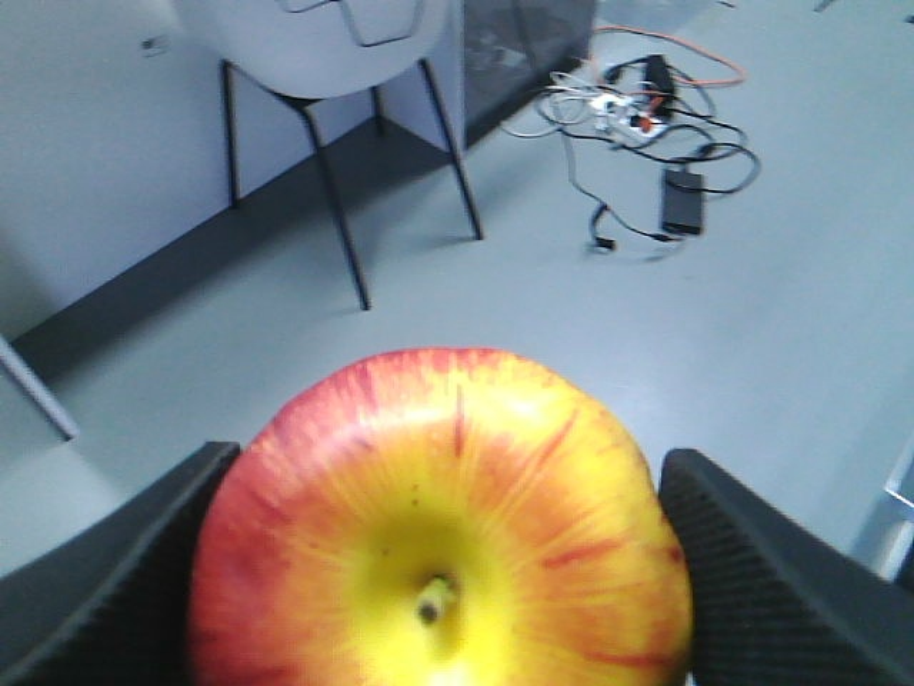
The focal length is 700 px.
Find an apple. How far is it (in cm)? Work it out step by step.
Location: (443, 520)
Opposite edges: (206, 517), (664, 517)
Size in pixels = 664 - 206 = 458 px
Physical size ≈ 6.5 cm
Distance from the camera = focal length * physical size / size in pixels = 700 * 6.5 / 458 = 9.9 cm
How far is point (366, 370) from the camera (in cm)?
10.9
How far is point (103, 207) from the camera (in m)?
1.567
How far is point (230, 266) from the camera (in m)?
1.710
